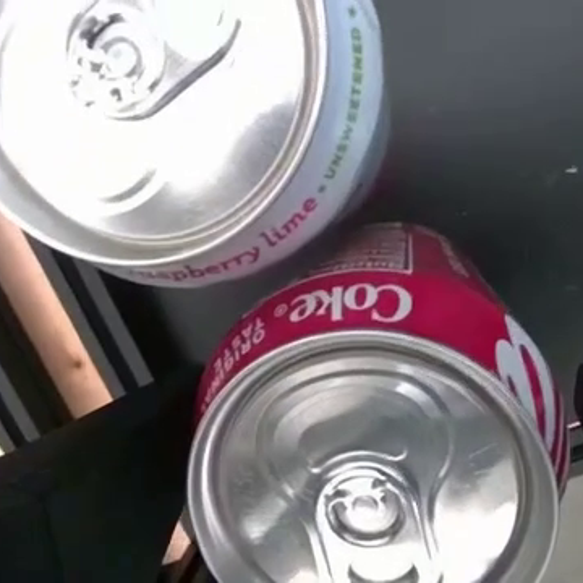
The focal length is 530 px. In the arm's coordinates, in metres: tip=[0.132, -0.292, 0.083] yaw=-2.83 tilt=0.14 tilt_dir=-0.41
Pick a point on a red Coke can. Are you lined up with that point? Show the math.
Red Coke can: pixel (379, 438)
Spot straight below the gripper: (391, 388)
Gap right in the image ≈ -0.001 m
Gap up in the image ≈ 0.007 m (measured in the arm's xy plane; from this camera angle, the point appears below the landing spot)
Image right, in the arm's axes = (cos(yaw), sin(yaw)) = (cos(-2.83), sin(-2.83)) = (-0.952, -0.307)
Image up, in the arm's axes = (-sin(yaw), cos(yaw)) = (0.307, -0.952)
Move = gap right · image right + gap up · image up = -0.001 · (-0.952, -0.307) + 0.007 · (0.307, -0.952) = (0.003, -0.006) m
New position = tip + move = (0.132, -0.292) + (0.003, -0.006) = (0.135, -0.298) m
Distance to move = √(0.003² + (-0.006)²) = 0.007 m
Lined up (within 0.02 m)? 0.007 < 0.02, so yes
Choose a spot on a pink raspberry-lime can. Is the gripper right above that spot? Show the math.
Pink raspberry-lime can: pixel (154, 120)
Spot straight below the gripper: (391, 388)
Gap right in the image ≈ -0.031 m
Gap up in the image ≈ 0.052 m
Image right, in the arm's axes = (cos(yaw), sin(yaw)) = (cos(-2.83), sin(-2.83)) = (-0.952, -0.307)
Image up, in the arm's axes = (-sin(yaw), cos(yaw)) = (0.307, -0.952)
Move = gap right · image right + gap up · image up = -0.031 · (-0.952, -0.307) + 0.052 · (0.307, -0.952) = (0.045, -0.040) m
New position = tip + move = (0.132, -0.292) + (0.045, -0.040) = (0.177, -0.332) m
Distance to move = √(0.045² + (-0.040)²) = 0.060 m
Lined up (within 0.02 m)? 0.060 ≥ 0.02, so no
